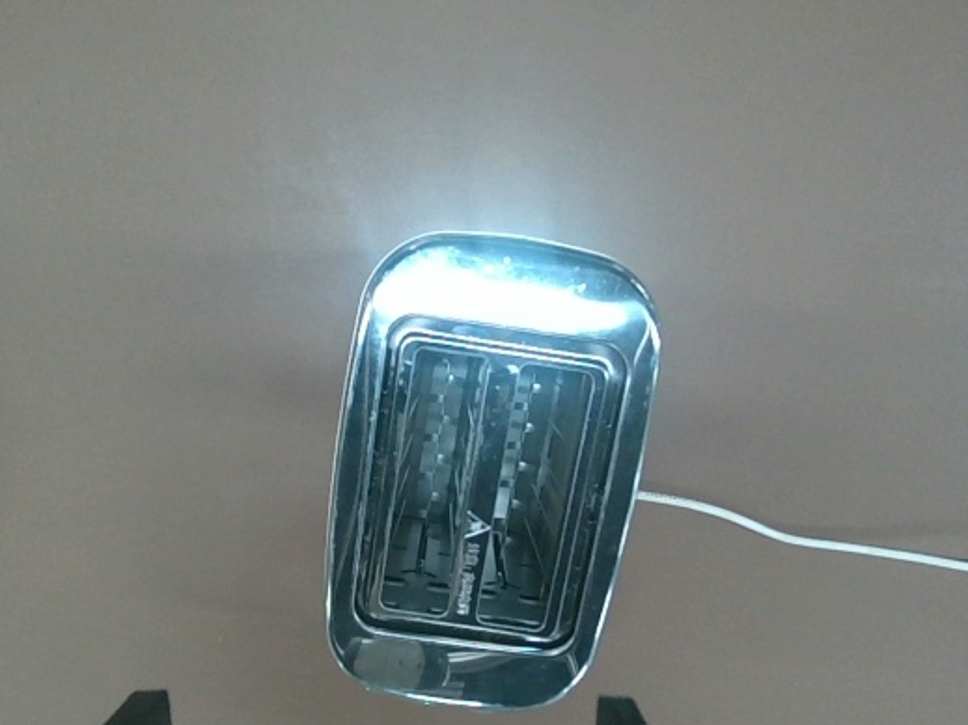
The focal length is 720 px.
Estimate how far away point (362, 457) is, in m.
0.365
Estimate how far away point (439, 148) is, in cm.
50.4
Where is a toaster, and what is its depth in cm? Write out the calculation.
Position in the image: (489, 492)
Edges: (450, 703), (522, 239)
Span in pixels = √((522 - 450)² + (703 - 239)²) = 470 px
Physical span ≈ 24.7 cm
Distance = focal length · physical span / span in pixels = 720 · 24.7 / 470 = 37.8 cm
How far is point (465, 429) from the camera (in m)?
0.374
